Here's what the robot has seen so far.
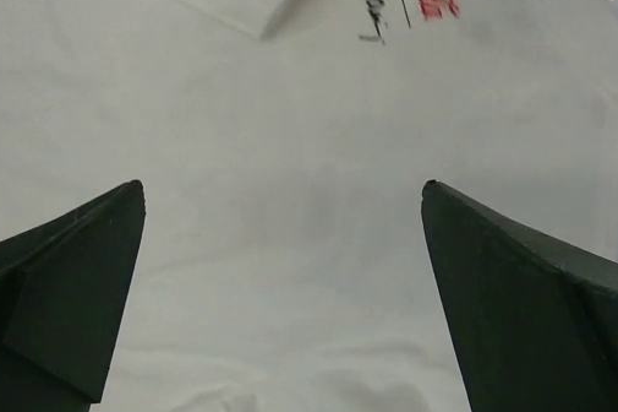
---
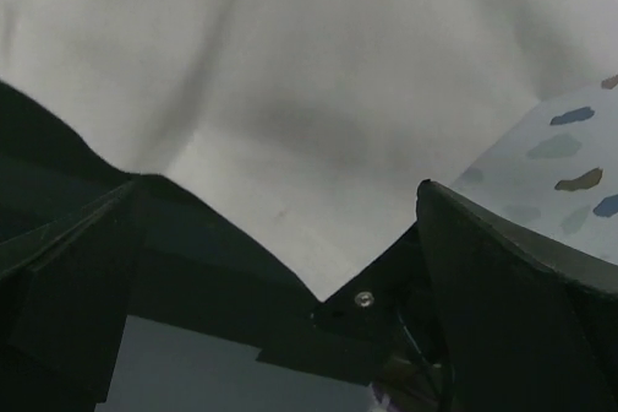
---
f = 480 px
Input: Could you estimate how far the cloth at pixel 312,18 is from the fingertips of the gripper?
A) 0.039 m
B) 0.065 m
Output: B
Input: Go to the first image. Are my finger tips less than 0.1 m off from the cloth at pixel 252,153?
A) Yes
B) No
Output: B
